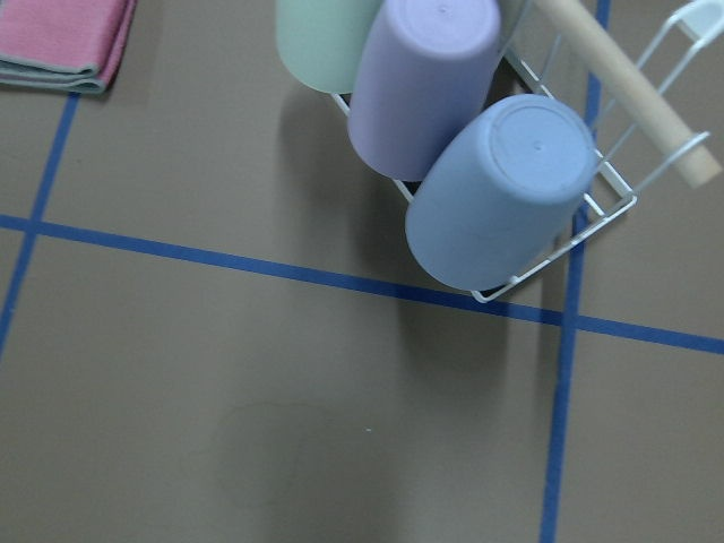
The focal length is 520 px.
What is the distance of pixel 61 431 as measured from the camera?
366 millimetres

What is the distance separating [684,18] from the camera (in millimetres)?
237

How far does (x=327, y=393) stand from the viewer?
363 mm

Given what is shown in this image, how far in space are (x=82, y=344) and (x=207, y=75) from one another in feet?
0.745

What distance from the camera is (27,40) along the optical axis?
0.413m

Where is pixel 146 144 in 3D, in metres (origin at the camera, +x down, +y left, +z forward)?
(-0.098, 0.168, 0.406)

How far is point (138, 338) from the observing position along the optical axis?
0.376m

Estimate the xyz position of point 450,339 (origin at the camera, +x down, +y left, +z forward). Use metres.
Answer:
(0.049, -0.062, 0.366)

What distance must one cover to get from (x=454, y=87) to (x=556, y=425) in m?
0.233

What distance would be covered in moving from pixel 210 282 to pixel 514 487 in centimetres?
25.3

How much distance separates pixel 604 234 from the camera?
1.231 feet

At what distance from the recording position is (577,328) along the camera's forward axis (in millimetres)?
363

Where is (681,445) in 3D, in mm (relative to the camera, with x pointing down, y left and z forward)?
(117, -212, 345)

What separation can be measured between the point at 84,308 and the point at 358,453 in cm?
22.5

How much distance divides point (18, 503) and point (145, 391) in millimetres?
113

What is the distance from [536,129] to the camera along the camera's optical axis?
0.230 metres

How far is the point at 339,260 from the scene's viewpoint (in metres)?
0.381

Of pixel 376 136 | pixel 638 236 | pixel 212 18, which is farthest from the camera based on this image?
pixel 212 18

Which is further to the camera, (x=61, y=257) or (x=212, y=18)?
(x=212, y=18)

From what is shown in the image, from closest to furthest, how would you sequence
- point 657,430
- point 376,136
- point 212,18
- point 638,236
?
point 376,136 < point 657,430 < point 638,236 < point 212,18

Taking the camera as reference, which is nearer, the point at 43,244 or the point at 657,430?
the point at 657,430

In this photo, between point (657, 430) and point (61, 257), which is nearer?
point (657, 430)

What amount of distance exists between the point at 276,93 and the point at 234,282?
15.2cm
